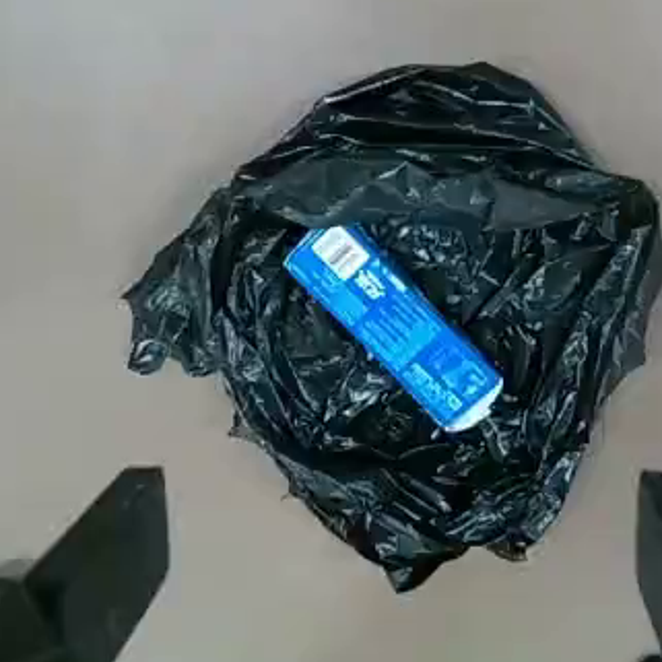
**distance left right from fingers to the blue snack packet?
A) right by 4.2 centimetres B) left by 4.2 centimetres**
B

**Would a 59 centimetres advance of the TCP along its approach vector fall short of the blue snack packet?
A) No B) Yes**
A

